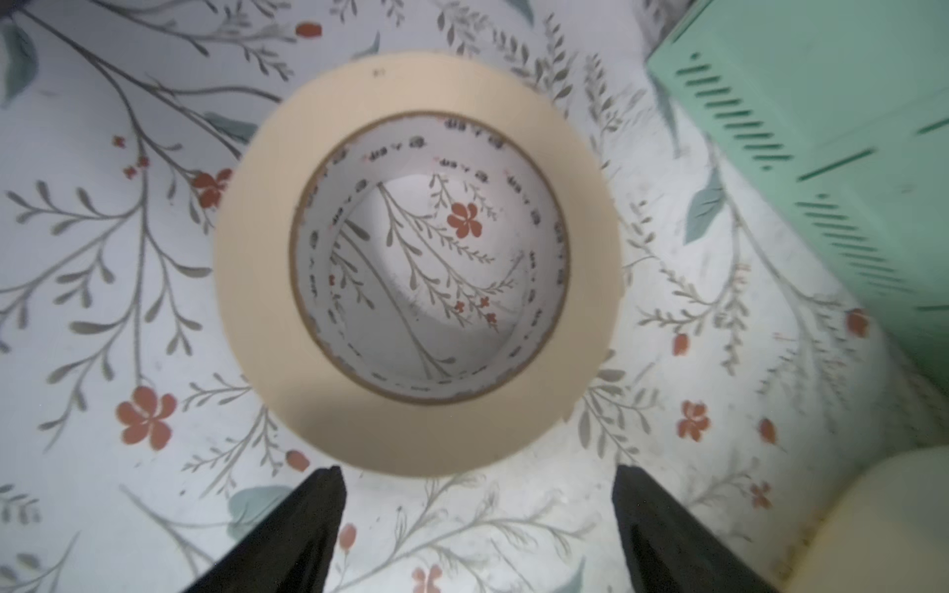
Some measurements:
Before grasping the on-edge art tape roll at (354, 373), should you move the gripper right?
No.
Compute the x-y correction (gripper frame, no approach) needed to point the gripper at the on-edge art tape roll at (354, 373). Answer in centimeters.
You'd move 3.3 cm to the left and 2.9 cm up.
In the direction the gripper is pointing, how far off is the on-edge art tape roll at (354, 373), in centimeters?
0.9 cm ahead.
